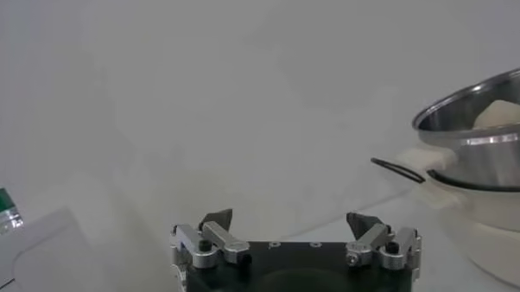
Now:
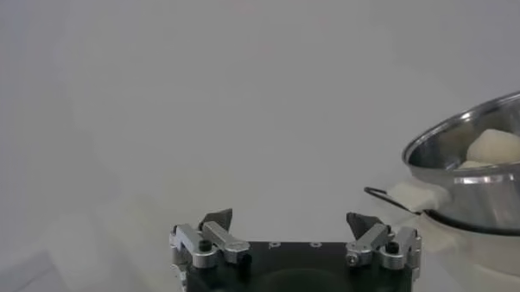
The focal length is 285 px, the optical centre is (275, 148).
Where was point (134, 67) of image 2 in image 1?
[152, 33]
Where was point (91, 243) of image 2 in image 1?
[109, 202]
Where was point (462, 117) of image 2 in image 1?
[473, 90]
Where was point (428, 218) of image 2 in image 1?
[434, 180]
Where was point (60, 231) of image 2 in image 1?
[81, 190]
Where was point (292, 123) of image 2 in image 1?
[305, 94]
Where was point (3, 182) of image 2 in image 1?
[26, 142]
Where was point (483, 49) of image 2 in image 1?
[499, 25]
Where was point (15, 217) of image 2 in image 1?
[38, 175]
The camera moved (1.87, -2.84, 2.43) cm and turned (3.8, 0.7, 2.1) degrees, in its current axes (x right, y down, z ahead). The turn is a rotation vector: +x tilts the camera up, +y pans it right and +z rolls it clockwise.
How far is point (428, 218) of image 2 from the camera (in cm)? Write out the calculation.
Same point in image 1: (434, 180)
Lens distortion: small
Without the rotation = (434, 180) rotated by (-3.8, -0.7, -2.1) degrees = (432, 193)
Disparity in y = 193 - 218 = -25 px
Pixels from centre = 193 - 148 = 45 px
Depth = (focal length * move down - pixels from centre * move ahead) / disparity = (285 * (-2.84) - 45 * 2.43) / (-25) = (-809.4 - 109.35) / (-25) = -918.75 / (-25) = 36.8 cm
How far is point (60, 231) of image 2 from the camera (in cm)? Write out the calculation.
Same point in image 1: (81, 190)
Lens distortion: small
Without the rotation = (81, 190) rotated by (-3.8, -0.7, -2.1) degrees = (75, 217)
Disparity in x = 75 - 60 = 15 px
Pixels from centre = 75 - 275 = -200 px
Depth = (focal length * move right - pixels from centre * move ahead) / disparity = (285 * 1.87 - (-200) * 2.43) / 15 = (532.95 - (-486)) / 15 = 1018.95 / 15 = 67.9 cm
